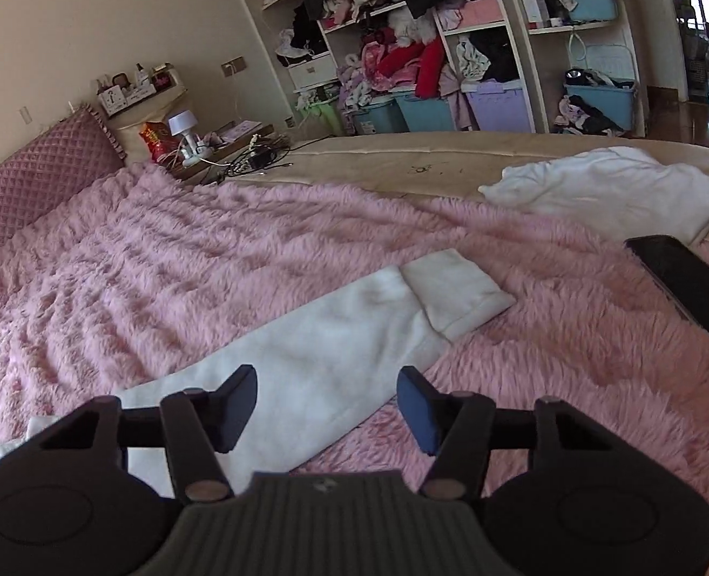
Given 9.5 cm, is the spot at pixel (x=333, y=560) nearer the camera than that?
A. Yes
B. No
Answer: A
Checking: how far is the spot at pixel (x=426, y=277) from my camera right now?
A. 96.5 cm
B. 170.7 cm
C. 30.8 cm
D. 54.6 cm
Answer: C
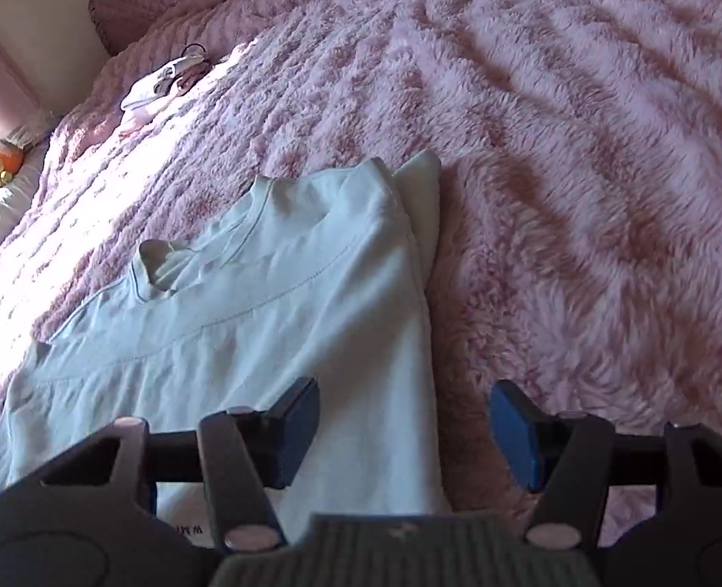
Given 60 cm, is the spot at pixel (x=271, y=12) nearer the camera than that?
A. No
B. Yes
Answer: A
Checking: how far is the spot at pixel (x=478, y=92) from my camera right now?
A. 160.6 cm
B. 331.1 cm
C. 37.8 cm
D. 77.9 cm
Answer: C
